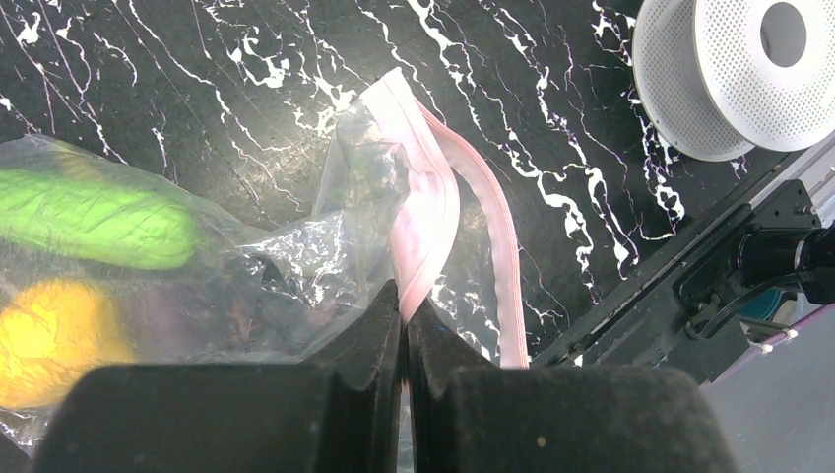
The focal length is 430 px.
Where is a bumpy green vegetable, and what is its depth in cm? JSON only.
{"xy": [111, 224], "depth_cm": 24.6}
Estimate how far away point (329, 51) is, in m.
0.324
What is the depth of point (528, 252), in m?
0.377
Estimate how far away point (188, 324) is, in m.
0.286
